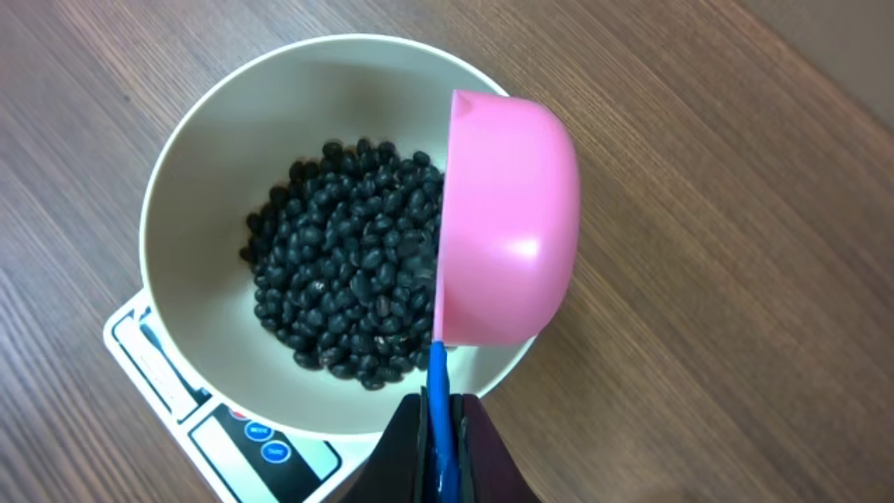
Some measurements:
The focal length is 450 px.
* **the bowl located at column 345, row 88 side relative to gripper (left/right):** left
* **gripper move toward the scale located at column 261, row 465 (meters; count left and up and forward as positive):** +0.095, -0.129, +0.095
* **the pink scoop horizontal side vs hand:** right
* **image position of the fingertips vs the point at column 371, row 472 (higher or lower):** higher
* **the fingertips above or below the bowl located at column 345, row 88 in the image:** below
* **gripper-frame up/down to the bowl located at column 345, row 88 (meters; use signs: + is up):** +0.052
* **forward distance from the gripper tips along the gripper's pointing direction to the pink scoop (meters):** 0.019
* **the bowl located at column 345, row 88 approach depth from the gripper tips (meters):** 0.160
